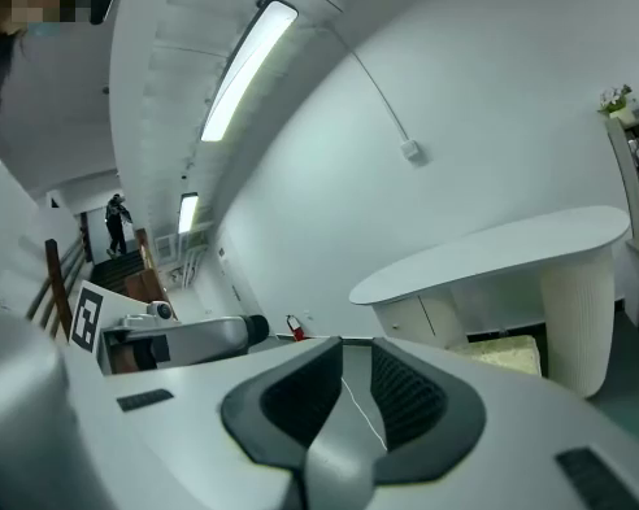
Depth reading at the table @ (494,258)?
around 488 mm
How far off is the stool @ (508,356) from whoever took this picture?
around 429 mm
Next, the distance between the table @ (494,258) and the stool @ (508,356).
around 342 mm
